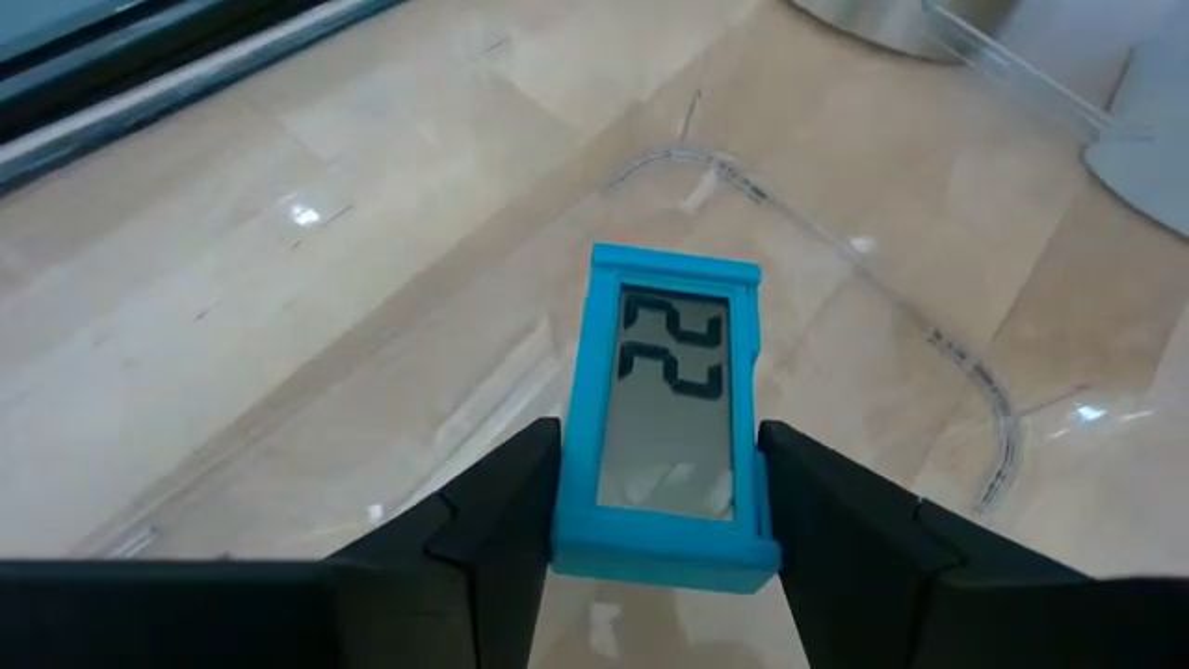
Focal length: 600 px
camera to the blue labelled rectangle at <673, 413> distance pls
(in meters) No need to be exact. 0.10 meters.
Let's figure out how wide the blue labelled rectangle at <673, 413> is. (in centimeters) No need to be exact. 3 centimeters.
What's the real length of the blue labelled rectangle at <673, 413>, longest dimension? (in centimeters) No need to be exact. 6 centimeters.
